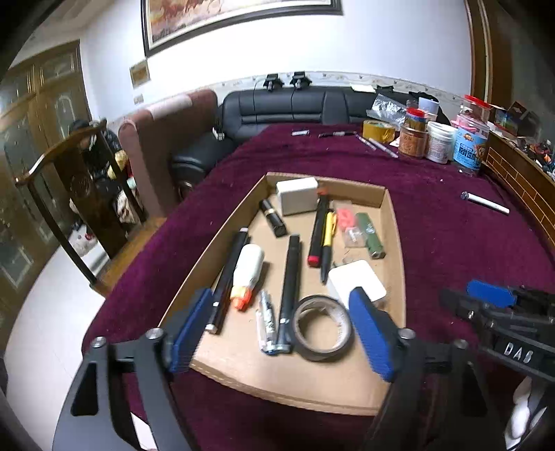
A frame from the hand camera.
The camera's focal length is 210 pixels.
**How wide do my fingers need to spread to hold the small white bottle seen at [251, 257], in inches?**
About 1.0 in, judging by the image.

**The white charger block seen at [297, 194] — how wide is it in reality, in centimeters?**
roughly 5.5 cm

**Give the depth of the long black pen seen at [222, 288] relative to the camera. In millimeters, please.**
The depth is 213 mm.

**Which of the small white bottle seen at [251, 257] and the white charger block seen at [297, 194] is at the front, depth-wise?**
Should be the small white bottle.

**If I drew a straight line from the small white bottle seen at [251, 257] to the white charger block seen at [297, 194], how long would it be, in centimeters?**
Close to 11.8 cm.

